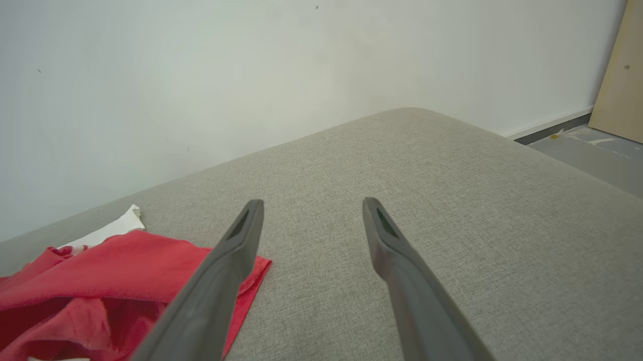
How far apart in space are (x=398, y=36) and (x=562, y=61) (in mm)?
582

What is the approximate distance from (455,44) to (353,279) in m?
0.68

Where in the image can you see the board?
(620, 75)

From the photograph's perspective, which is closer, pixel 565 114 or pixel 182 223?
pixel 182 223

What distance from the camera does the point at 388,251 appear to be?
0.08 meters

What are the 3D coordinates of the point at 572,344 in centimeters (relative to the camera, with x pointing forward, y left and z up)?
(12.8, -14.1, -9.2)

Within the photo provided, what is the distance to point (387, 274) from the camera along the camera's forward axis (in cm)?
7.9

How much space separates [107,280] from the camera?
6.14 inches

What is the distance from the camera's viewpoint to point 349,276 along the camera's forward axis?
19.2 cm

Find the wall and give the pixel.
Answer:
[251,75]

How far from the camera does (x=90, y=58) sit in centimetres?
46.0

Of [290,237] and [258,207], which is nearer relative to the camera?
[258,207]

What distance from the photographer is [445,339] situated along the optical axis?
0.183 ft

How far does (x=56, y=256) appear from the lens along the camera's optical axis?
0.20 meters

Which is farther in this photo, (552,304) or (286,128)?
(286,128)

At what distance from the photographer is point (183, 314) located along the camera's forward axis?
6.0 cm

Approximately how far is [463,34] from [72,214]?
1074 mm

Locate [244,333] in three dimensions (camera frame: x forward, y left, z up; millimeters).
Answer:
(173, 54, -110)

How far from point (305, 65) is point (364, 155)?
0.33 metres
